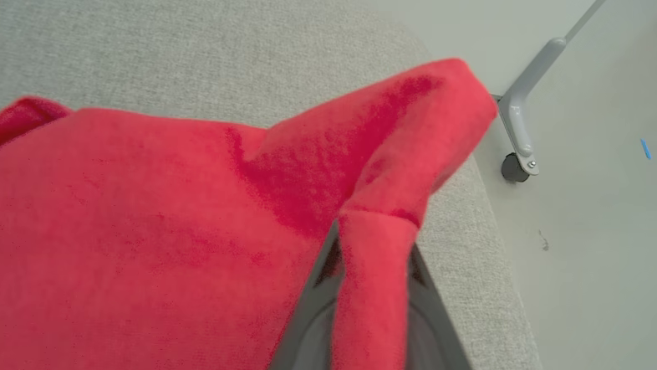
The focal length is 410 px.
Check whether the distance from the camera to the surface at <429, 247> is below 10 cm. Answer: No
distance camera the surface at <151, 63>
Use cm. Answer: 23.8 cm
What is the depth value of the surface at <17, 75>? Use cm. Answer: 20.4 cm
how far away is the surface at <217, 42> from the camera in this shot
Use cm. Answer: 26.9 cm
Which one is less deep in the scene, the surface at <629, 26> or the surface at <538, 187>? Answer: The surface at <538, 187>
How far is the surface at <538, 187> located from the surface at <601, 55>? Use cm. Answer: 86.3 cm
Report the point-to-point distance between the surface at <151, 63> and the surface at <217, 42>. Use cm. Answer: 4.8 cm
